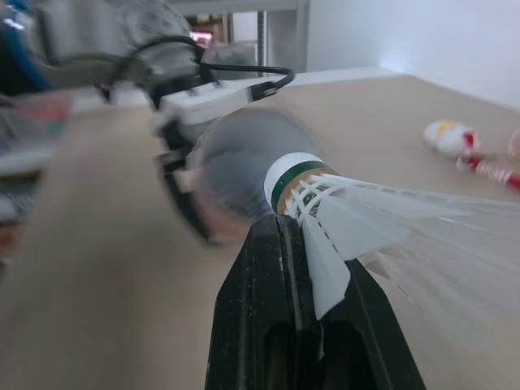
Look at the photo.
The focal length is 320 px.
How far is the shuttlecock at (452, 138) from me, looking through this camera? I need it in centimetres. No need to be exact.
about 40 cm
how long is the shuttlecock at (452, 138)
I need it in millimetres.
about 69 mm
